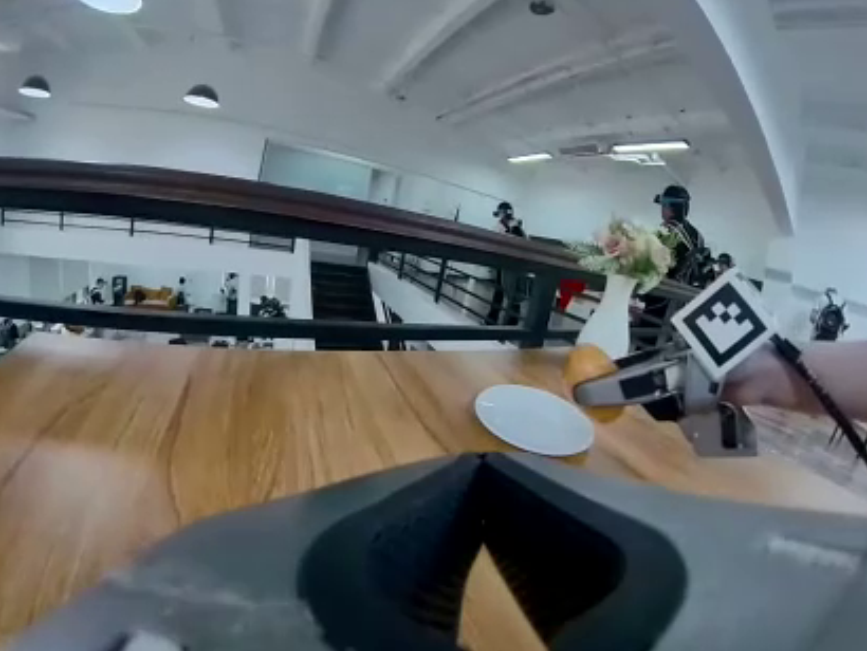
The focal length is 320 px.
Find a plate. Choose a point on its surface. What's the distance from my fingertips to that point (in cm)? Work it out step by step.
Where the fingertips would meet: pixel (491, 436), depth ≈ 11.0 cm
Plate: pixel (531, 419), depth ≈ 38.5 cm
Forward = object depth - fingertip depth = 38.5 - 11.0 = 27.5 cm
Right of the fingertips ≈ 7.1 cm
Down from the fingertips ≈ 11.2 cm
Distance = sqrt(forward^2 + right^2 + down^2) = sqrt(27.5^2 + 7.1^2 + 11.2^2) = 30.5 cm
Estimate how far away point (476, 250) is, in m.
0.666
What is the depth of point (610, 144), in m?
4.648
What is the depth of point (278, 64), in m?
4.376
